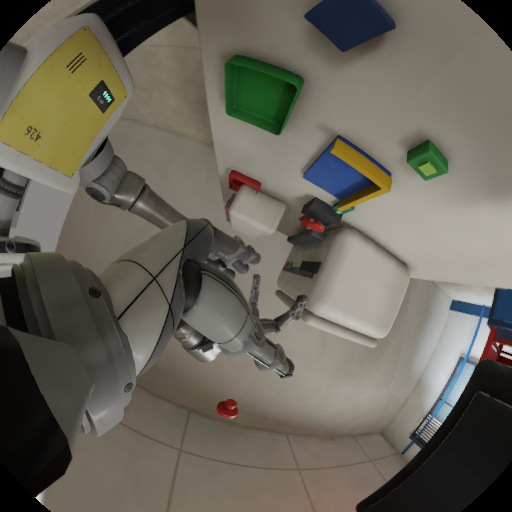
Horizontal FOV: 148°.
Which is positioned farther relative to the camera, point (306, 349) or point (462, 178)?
point (306, 349)

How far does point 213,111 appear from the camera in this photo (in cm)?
33.3

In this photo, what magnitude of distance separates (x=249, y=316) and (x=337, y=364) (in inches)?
107.55

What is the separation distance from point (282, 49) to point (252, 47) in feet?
0.14

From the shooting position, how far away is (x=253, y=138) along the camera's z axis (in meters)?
0.39

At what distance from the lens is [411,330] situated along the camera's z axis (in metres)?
2.35

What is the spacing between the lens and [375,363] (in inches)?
89.08

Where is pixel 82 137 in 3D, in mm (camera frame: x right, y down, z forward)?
(-326, -223, 220)

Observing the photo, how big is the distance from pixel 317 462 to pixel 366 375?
1.51 metres

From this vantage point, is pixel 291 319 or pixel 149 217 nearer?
pixel 291 319

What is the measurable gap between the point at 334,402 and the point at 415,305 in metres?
1.95

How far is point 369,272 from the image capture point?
1.871 ft

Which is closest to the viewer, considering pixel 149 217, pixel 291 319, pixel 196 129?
pixel 291 319

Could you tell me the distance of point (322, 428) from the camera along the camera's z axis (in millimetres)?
2182

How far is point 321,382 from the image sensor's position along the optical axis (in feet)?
7.09

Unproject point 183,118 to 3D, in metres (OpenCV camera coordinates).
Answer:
(-0.754, -1.431, 1.614)

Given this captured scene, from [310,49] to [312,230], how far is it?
1.869 feet

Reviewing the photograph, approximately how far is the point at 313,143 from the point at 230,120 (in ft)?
0.59

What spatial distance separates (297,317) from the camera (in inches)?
17.65

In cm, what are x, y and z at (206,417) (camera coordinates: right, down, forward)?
(-66.3, 216.3, 196.9)

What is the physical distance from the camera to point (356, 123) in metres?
0.22

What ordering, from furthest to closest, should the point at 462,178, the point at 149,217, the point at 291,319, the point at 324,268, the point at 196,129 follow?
the point at 196,129 > the point at 324,268 > the point at 149,217 > the point at 291,319 > the point at 462,178
